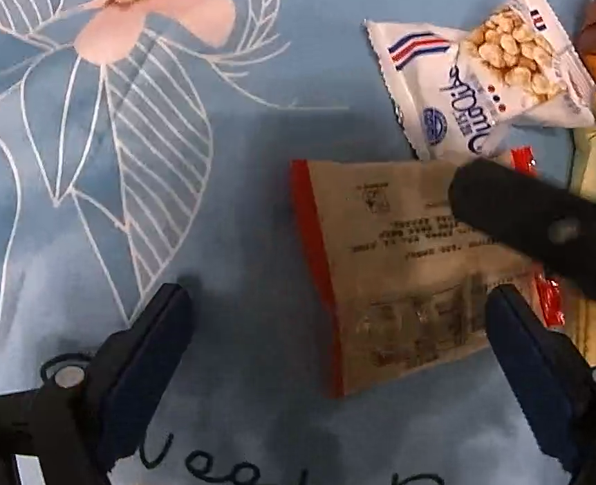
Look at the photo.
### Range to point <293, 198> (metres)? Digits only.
0.128

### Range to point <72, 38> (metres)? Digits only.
0.118

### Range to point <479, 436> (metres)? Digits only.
0.125

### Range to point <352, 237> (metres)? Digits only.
0.123

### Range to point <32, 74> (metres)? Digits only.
0.110

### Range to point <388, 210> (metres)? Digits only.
0.125

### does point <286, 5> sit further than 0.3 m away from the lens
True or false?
false

